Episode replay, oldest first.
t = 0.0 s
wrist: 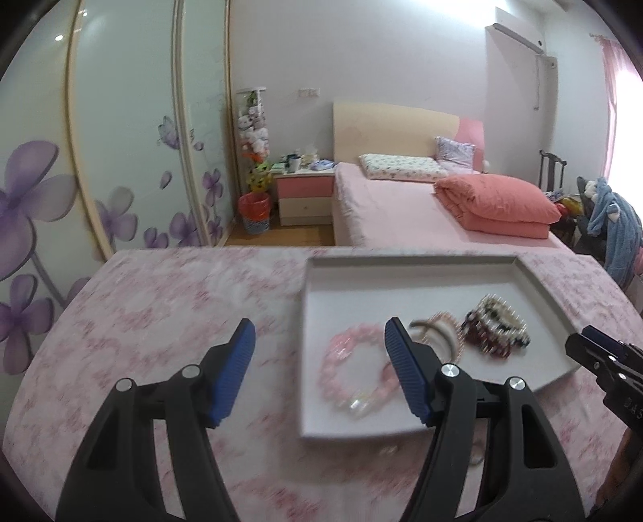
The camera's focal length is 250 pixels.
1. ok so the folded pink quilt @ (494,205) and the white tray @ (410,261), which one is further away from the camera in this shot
the folded pink quilt
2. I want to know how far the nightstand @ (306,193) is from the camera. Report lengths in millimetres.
1875 mm
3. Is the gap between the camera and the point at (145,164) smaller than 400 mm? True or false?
false
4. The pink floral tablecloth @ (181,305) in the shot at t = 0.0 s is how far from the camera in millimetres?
271 mm
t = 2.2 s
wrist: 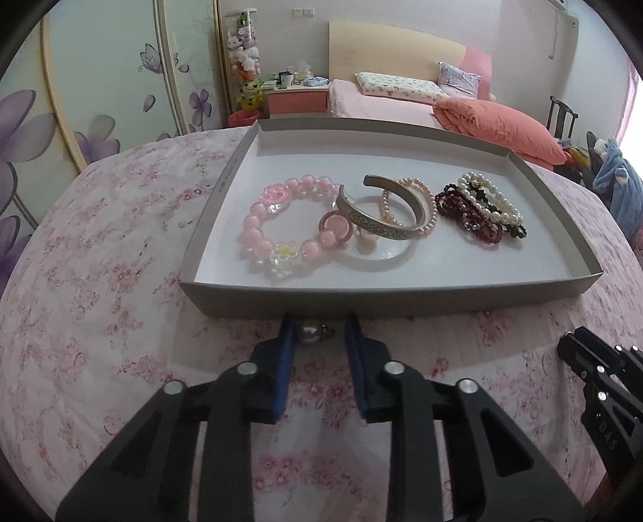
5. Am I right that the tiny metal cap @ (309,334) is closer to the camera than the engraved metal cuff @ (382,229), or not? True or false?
true
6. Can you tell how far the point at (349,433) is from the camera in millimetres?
94 mm
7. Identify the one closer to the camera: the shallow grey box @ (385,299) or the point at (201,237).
the shallow grey box @ (385,299)
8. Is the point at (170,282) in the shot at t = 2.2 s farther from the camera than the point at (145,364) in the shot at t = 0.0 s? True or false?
false
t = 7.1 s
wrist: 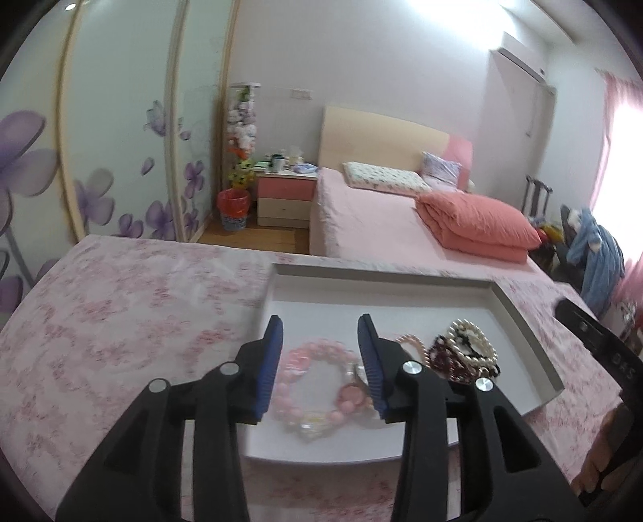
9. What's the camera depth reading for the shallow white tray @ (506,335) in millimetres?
257 mm
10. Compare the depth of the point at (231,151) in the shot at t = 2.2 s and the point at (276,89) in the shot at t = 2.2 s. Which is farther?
the point at (276,89) in the shot at t = 2.2 s
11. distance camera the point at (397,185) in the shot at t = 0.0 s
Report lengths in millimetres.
1565 mm
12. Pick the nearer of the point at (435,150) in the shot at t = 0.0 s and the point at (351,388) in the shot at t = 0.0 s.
the point at (351,388) in the shot at t = 0.0 s
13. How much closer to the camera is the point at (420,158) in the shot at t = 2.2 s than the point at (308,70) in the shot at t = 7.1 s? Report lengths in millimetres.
1358 mm
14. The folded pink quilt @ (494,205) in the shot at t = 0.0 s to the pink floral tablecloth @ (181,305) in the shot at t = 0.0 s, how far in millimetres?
1275 mm
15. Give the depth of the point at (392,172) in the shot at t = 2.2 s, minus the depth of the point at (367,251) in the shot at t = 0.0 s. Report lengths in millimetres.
-146 mm
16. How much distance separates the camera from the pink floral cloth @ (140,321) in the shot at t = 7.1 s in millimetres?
210 mm
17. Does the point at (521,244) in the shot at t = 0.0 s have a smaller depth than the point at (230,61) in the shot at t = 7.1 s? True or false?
true
